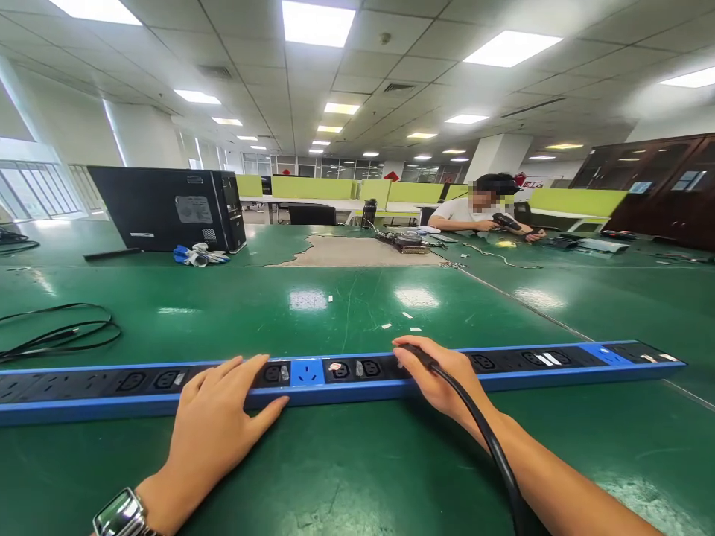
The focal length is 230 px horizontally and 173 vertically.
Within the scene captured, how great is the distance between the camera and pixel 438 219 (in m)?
1.65

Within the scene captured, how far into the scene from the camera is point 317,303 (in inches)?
21.38

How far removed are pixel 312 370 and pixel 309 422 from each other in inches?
2.90

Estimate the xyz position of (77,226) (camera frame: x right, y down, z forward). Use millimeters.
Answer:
(-5603, -1133, 3996)

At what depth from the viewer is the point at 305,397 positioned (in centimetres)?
27.5

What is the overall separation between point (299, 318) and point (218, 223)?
1.976 feet

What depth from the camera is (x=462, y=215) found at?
1.79 meters

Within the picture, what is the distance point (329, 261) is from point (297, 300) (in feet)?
1.13

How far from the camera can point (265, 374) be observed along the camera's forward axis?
0.920 feet

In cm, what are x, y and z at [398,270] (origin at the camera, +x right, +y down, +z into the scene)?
(13.9, 1.0, 84.1)

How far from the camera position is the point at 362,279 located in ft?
2.36

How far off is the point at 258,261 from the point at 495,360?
2.461 ft

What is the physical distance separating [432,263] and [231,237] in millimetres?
776

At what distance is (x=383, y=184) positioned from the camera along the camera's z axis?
2.94 metres

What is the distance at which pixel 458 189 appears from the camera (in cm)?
479.6

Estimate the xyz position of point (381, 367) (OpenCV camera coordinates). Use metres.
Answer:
(0.032, 0.181, 0.324)

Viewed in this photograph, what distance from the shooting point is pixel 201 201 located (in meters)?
0.74

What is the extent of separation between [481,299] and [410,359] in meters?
0.47
